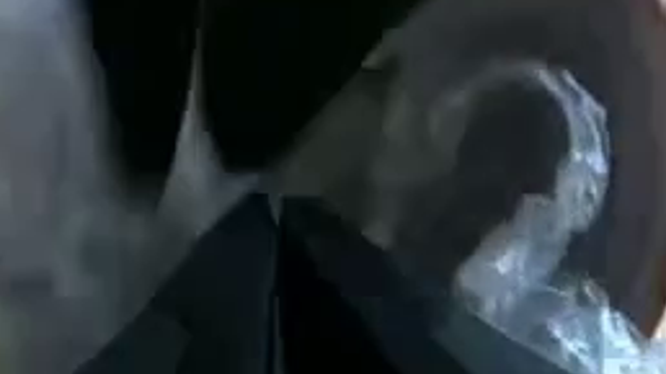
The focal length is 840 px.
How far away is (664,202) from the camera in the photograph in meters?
0.119

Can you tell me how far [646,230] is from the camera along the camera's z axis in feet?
0.388

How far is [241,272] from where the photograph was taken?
0.081m

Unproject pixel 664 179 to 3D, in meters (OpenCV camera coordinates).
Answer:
(0.044, -0.001, 0.120)

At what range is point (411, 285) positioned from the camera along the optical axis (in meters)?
0.081

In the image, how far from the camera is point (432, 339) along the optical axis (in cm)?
7.1

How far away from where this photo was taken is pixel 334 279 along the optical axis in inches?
3.19

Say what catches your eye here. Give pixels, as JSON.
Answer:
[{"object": "wrap", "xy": [68, 236]}]

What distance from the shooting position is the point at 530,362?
69mm

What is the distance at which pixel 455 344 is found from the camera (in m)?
0.071
